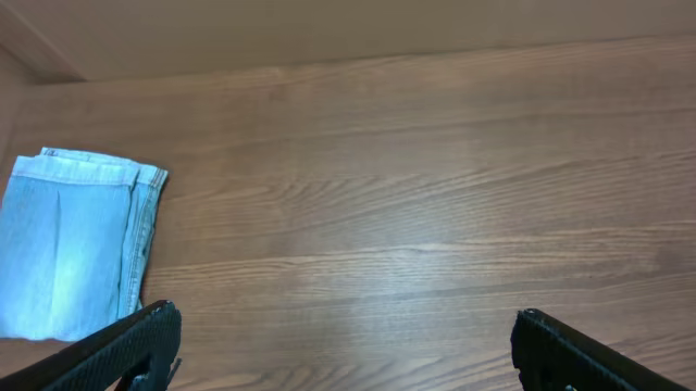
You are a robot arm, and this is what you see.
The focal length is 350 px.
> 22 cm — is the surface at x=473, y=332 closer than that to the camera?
No.
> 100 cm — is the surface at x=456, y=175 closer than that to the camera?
Yes.
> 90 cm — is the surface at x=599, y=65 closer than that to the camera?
Yes.
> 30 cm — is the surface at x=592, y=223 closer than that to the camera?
No.
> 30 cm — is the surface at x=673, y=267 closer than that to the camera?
No.
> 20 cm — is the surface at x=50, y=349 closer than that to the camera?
No.
